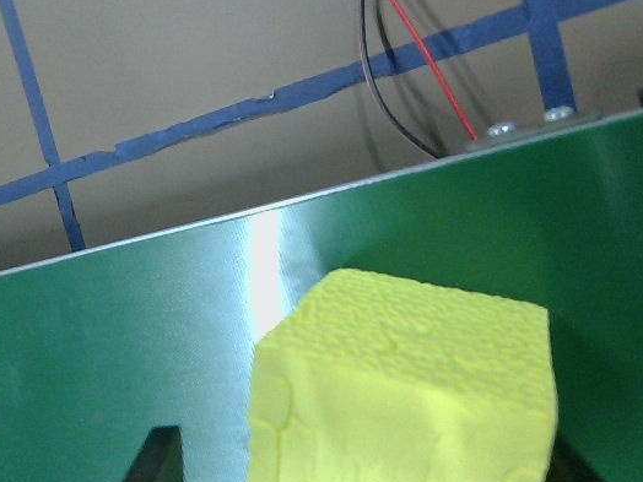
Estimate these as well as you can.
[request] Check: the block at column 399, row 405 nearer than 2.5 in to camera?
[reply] nope
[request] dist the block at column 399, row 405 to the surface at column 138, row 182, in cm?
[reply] 20.1 cm
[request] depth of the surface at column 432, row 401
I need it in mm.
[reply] 107 mm
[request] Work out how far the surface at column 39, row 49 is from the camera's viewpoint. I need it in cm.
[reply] 27.6 cm
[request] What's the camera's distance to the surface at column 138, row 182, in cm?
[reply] 27.1 cm
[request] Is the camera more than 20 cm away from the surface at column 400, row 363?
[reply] nope
